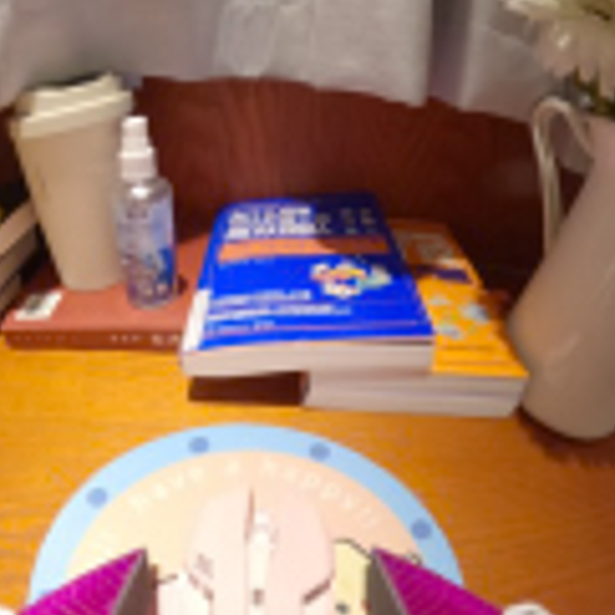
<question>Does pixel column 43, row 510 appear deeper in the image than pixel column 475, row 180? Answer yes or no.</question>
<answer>no</answer>
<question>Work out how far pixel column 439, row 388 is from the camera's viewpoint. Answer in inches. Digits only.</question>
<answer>10.6</answer>
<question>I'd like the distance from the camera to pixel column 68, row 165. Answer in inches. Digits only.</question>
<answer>10.1</answer>
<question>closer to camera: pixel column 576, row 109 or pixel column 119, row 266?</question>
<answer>pixel column 576, row 109</answer>
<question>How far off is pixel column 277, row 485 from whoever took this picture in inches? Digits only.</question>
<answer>8.9</answer>
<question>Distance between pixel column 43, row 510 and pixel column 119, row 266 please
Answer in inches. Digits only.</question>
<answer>7.7</answer>
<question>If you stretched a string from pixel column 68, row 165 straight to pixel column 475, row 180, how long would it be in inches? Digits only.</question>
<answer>14.1</answer>
